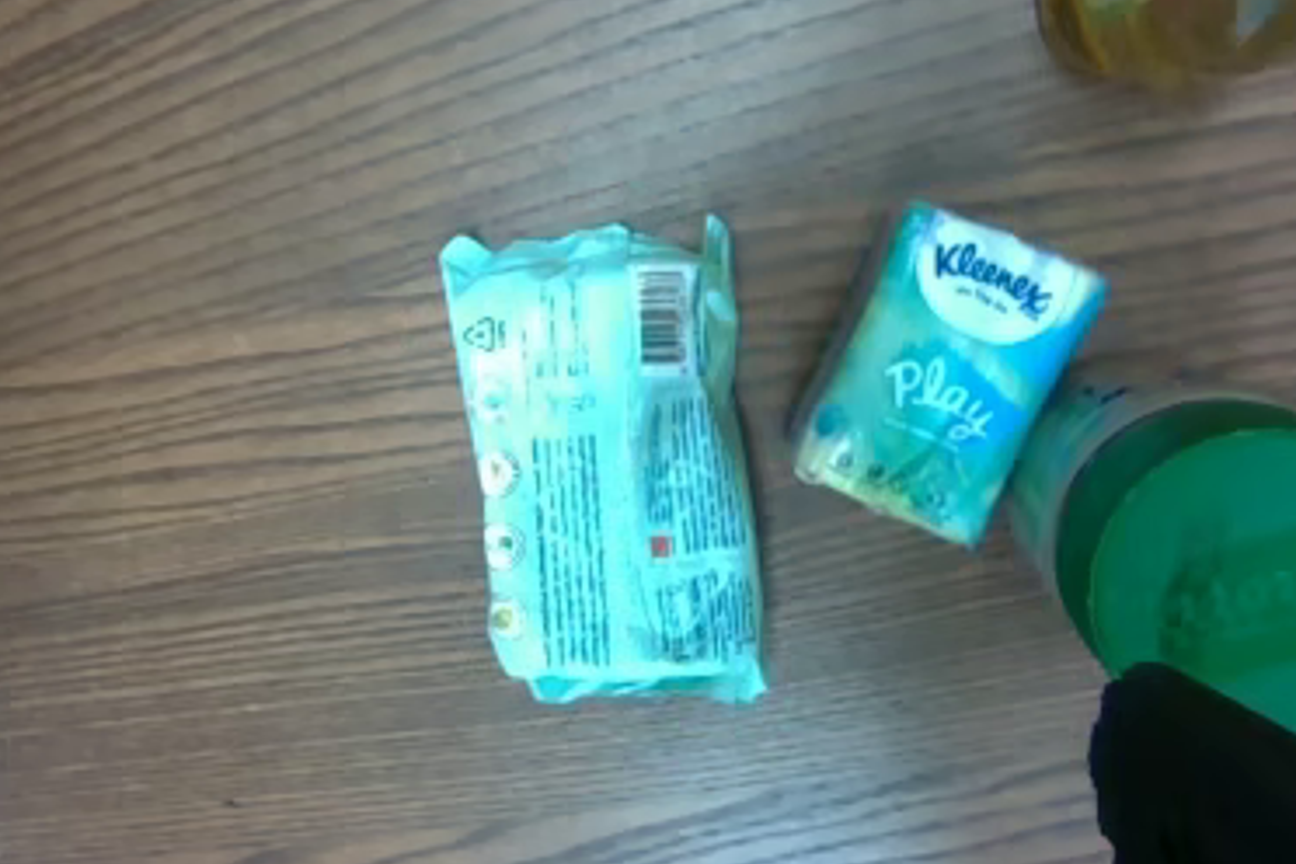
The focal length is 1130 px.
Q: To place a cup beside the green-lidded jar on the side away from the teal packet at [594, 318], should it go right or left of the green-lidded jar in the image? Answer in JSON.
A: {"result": "right"}
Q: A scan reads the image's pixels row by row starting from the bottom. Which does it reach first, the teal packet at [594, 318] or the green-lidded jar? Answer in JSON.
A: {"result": "the green-lidded jar"}
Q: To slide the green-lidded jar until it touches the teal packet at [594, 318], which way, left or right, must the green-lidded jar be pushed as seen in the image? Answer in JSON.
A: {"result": "left"}
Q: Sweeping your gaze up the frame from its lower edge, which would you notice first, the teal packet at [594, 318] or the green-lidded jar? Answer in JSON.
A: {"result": "the green-lidded jar"}
